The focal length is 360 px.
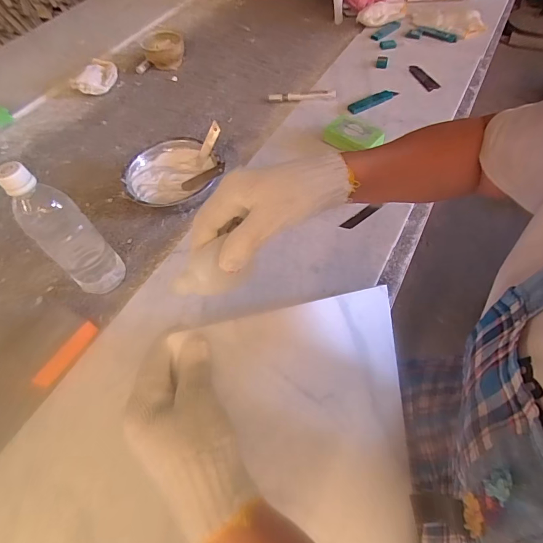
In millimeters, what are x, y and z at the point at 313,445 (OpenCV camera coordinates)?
(45, 185, 381)

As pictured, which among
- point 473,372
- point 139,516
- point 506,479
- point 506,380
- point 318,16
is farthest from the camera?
point 318,16

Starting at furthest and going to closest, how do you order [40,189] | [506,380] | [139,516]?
[40,189] → [139,516] → [506,380]

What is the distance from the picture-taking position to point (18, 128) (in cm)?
79.4

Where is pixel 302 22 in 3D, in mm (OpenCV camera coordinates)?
(86, -661, 971)

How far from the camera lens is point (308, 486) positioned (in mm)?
372

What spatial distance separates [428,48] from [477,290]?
89.5 cm

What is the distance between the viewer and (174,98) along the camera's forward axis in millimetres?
819

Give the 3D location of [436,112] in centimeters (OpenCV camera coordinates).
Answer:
(34.2, -32.7, 72.8)

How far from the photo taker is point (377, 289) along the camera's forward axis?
0.47m

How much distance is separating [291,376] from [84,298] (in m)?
0.34

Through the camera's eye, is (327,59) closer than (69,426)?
No

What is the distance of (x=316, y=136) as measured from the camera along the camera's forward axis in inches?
26.90

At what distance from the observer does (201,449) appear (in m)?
0.24

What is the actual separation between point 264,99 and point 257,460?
2.329 ft

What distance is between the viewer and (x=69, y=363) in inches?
18.92

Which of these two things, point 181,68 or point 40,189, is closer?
point 40,189

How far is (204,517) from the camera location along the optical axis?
217 mm

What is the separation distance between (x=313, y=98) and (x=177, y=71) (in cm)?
34.6

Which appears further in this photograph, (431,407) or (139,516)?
(431,407)

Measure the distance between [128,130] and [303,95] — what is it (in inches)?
14.31

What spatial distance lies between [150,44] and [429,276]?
46.09 inches

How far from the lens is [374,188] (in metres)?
0.35
